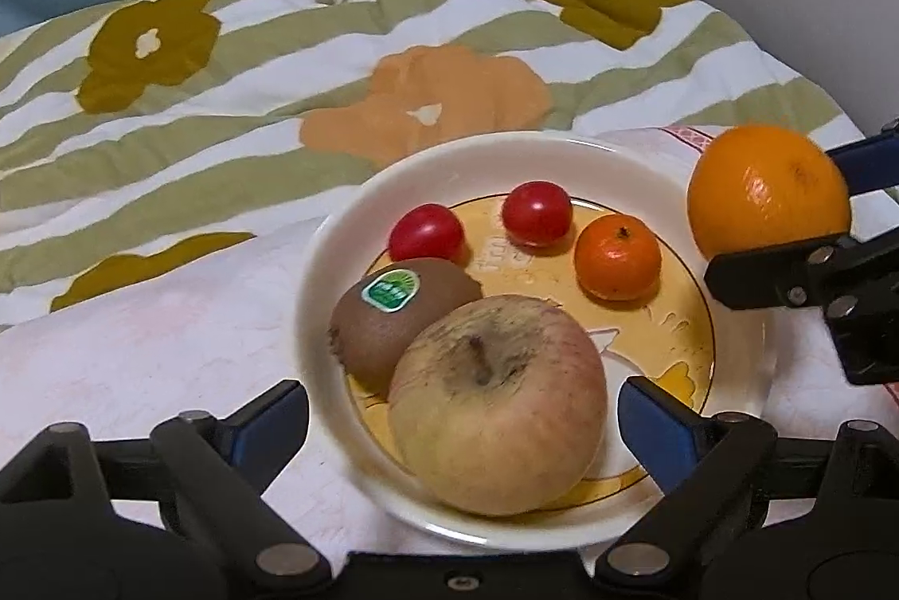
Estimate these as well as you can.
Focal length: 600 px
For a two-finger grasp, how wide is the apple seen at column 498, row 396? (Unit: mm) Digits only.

68

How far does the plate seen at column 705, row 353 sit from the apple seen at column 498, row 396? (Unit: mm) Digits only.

116

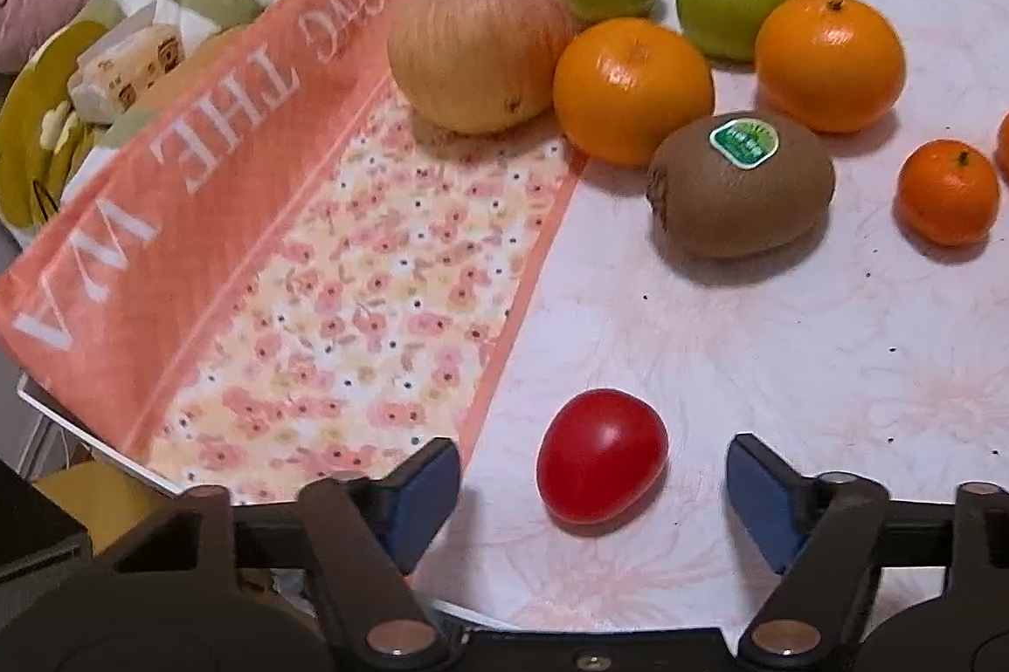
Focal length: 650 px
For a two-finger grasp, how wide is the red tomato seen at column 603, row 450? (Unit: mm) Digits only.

35

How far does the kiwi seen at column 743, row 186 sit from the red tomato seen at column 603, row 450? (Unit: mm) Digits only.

87

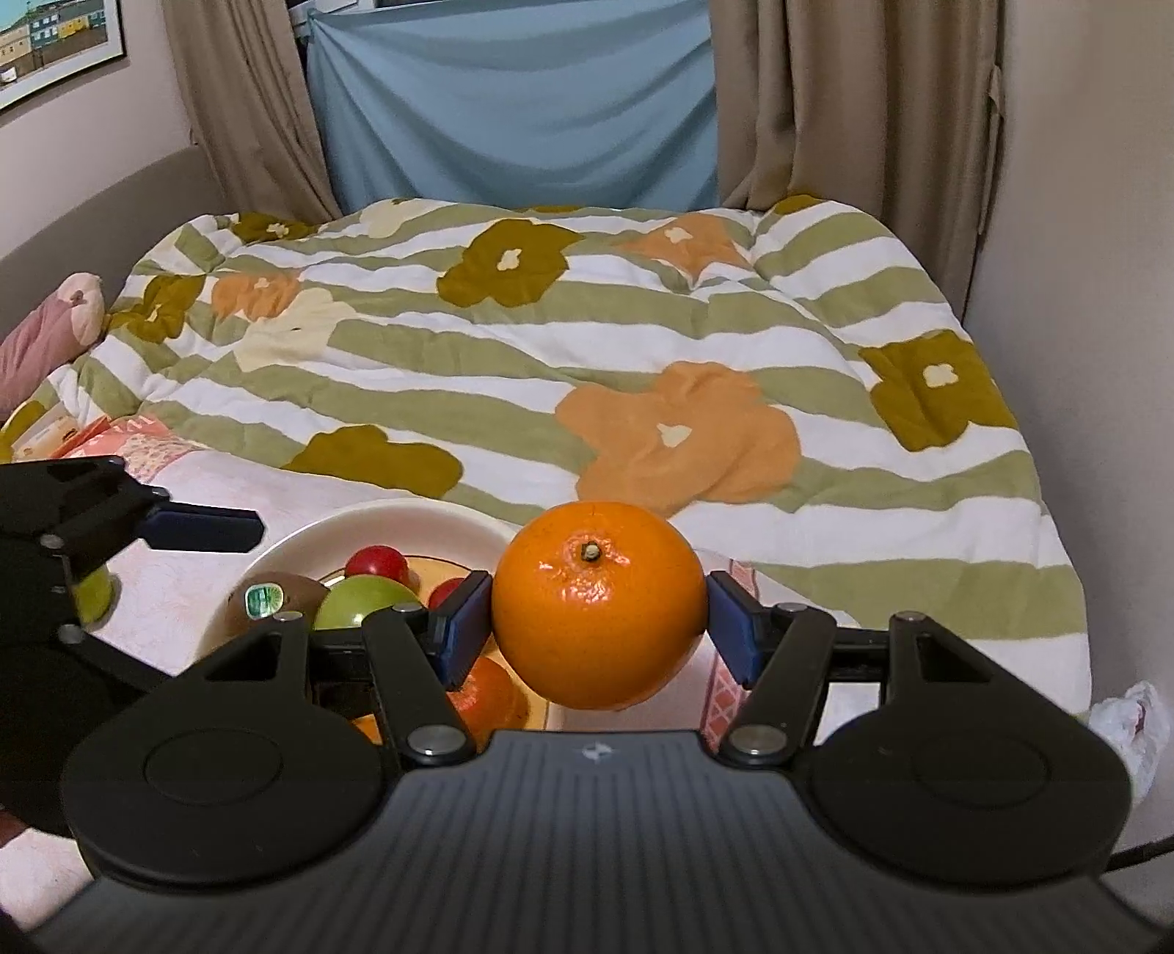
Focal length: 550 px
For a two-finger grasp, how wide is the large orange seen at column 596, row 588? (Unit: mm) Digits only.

51

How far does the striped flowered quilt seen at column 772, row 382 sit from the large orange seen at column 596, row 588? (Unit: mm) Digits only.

561

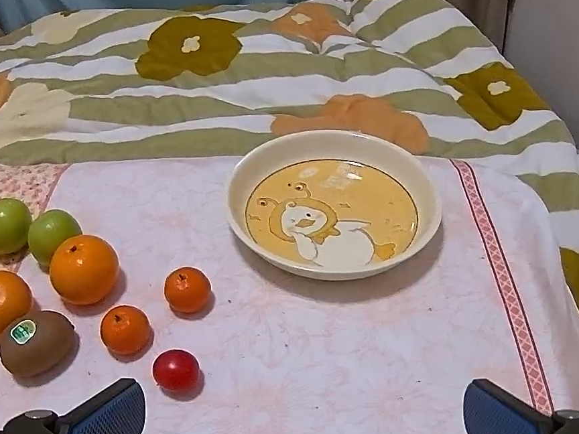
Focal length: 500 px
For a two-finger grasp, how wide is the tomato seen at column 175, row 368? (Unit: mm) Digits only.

34

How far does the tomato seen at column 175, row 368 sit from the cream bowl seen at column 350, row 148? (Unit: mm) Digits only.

298

